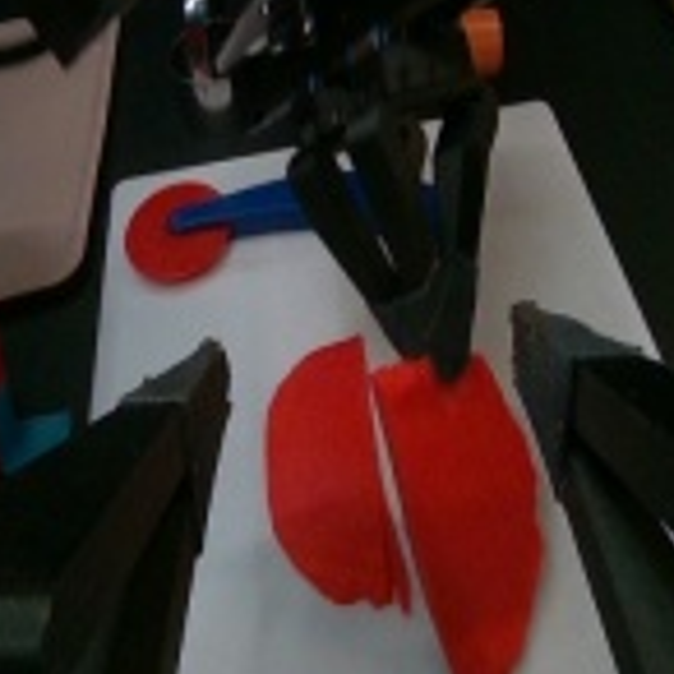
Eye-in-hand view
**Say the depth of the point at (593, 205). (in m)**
0.409 metres.

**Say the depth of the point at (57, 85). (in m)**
0.496 metres.

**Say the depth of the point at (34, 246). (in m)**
0.418 metres.

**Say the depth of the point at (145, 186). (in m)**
0.437 metres.

